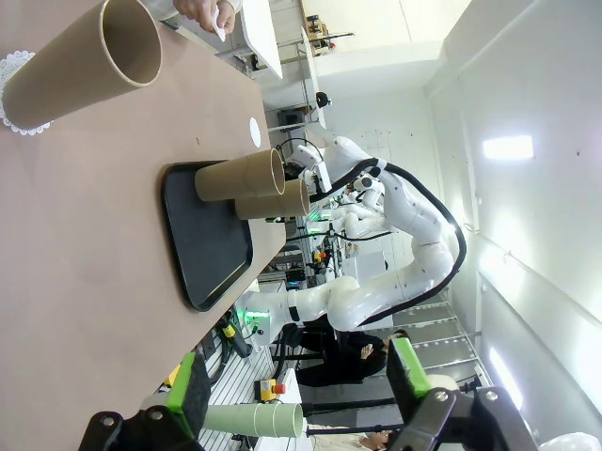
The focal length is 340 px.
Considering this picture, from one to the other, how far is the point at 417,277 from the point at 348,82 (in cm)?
391.0

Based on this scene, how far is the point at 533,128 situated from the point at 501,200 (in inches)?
40.17

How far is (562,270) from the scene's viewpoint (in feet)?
7.102

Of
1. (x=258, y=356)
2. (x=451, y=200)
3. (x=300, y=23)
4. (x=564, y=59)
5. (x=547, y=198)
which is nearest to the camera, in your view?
(x=258, y=356)

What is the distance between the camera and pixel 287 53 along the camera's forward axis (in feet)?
12.437

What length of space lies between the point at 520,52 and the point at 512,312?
8.606 ft

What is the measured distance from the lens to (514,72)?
2406 mm

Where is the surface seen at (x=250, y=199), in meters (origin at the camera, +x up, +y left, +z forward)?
(0.067, 0.109, 0.744)

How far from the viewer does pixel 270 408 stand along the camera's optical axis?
70.9 cm

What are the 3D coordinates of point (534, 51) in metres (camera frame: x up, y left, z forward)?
(1.444, -1.891, 2.012)

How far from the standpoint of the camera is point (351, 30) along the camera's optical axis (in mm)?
4100

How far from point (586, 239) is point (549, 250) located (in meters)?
0.537

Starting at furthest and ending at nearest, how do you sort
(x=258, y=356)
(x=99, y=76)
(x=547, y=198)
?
1. (x=547, y=198)
2. (x=258, y=356)
3. (x=99, y=76)

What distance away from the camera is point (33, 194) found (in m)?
0.269

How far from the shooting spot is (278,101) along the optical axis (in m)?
4.420

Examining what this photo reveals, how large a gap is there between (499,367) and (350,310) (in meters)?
3.550

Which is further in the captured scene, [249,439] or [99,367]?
[249,439]

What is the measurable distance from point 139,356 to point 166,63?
501 millimetres

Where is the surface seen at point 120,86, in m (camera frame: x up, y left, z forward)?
(0.110, 0.138, 0.222)

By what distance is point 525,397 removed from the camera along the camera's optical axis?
8.830ft

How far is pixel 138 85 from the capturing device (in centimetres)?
22.7

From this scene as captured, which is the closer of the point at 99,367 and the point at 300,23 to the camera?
the point at 99,367

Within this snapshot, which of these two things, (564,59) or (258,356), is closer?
(258,356)
